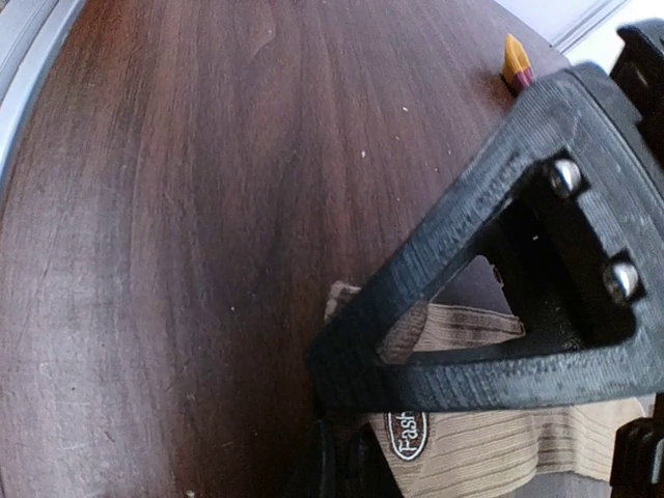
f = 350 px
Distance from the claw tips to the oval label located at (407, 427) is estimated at 3 cm.
